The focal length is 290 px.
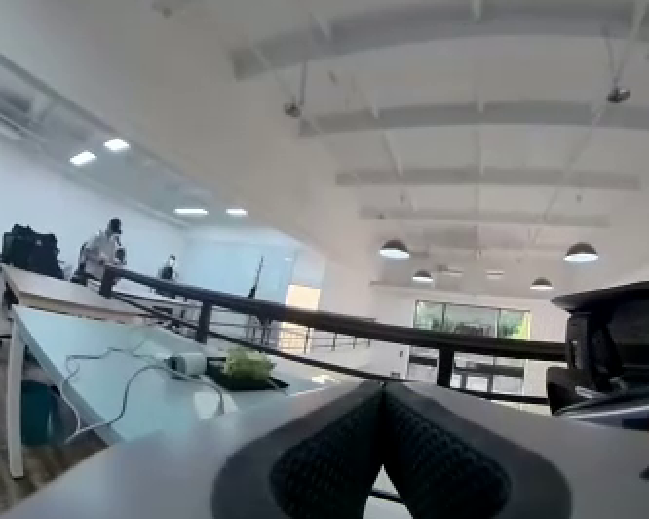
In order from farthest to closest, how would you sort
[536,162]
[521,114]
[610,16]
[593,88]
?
[536,162]
[521,114]
[593,88]
[610,16]

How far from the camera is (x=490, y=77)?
2.63 metres

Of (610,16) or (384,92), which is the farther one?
(384,92)

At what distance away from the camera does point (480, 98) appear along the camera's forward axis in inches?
116.05

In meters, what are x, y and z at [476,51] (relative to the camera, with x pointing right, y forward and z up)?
(1.488, 2.332, 2.142)

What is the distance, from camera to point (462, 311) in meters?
6.14

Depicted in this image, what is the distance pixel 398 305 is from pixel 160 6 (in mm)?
6475

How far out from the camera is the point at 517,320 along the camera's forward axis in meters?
5.72

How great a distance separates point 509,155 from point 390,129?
6.347 feet

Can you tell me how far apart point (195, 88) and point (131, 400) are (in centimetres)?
329.4

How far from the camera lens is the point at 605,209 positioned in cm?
397.4

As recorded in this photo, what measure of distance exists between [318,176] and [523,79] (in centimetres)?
374.0

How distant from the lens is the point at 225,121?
3.34m

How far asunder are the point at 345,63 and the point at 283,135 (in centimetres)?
163.5

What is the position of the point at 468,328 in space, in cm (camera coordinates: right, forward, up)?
(317.3, 600.8, -160.5)

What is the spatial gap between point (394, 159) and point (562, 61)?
293.5 centimetres

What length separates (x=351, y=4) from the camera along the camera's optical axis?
85.91 inches

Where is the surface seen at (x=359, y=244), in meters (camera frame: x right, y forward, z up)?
(0.804, 6.782, 0.337)

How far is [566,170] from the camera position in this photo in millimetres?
3524

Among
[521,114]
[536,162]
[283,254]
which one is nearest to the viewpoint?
[521,114]

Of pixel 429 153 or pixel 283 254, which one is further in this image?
pixel 283 254

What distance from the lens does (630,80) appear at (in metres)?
1.82

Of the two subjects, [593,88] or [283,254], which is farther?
[283,254]
